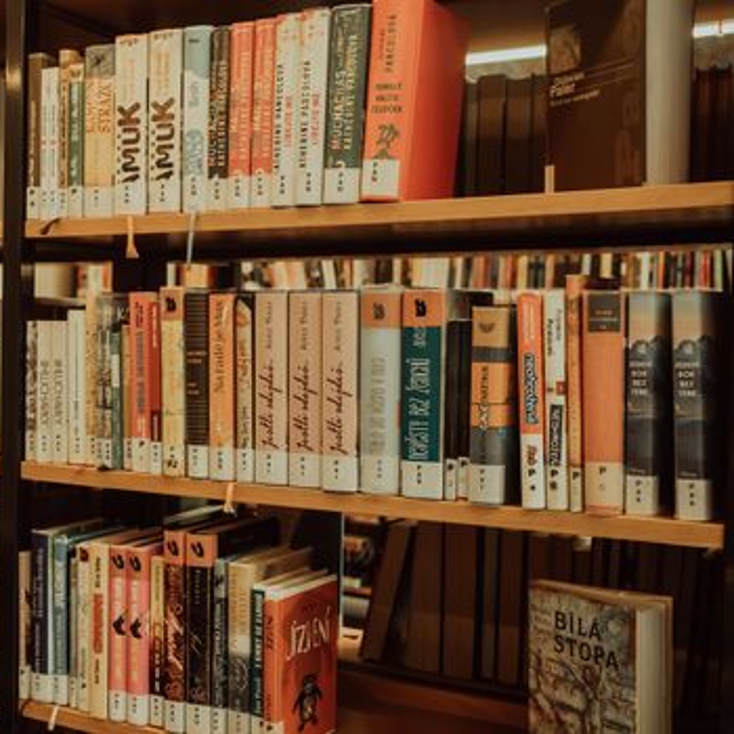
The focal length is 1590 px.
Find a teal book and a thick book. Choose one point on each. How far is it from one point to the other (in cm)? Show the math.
Teal book: at (422, 393), depth ~ 159.2 cm
Thick book: at (697, 401), depth ~ 146.7 cm
Difference in the image plane ~ 23.5 cm
Depth difference = 159.2 - 146.7 = 12.5 cm
Distance = sqrt(difference in the image plane**2 + depth difference**2) = sqrt(23.5**2 + 12.5**2) = 26.6 cm
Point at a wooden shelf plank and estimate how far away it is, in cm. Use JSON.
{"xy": [395, 506], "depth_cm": 159.9}
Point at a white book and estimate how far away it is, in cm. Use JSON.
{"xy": [556, 399], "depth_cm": 152.4}
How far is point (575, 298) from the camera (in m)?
1.518
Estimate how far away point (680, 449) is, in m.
1.477
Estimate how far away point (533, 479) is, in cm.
153.0
